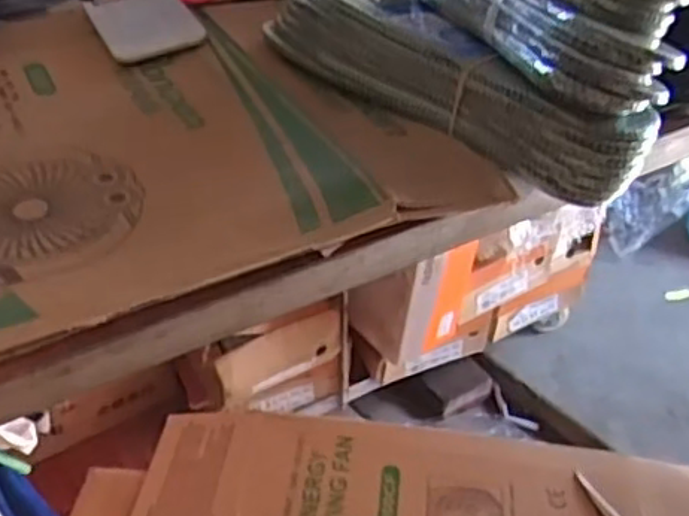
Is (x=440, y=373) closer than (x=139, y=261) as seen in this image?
No

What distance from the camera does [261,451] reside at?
2.156ft

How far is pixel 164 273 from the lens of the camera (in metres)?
0.396

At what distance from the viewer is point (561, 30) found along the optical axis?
0.432 metres

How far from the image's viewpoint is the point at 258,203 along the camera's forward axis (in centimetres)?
43.1

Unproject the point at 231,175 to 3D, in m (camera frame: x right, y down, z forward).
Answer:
(-0.061, -0.044, 0.451)

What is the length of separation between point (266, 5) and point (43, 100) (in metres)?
0.183

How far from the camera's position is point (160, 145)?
0.478 metres

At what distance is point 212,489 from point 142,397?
545 millimetres

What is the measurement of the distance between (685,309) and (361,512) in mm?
1131

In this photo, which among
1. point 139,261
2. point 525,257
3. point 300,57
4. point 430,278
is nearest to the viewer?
point 139,261

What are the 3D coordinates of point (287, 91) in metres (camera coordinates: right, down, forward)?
(-0.035, -0.101, 0.514)

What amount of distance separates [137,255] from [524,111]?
0.709ft

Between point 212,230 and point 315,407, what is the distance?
0.821 meters

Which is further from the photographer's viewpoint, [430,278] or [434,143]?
[430,278]

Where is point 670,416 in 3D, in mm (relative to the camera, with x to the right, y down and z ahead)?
(497, 243, 1345)

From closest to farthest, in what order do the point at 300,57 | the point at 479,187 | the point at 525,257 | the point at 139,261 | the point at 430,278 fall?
the point at 139,261
the point at 479,187
the point at 300,57
the point at 430,278
the point at 525,257

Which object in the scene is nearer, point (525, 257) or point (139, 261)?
point (139, 261)

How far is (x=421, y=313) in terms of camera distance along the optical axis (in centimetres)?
108.1

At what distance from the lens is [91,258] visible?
1.319 feet

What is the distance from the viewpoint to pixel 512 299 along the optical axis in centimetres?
126.0

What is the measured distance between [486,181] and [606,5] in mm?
108

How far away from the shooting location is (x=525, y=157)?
18.41 inches
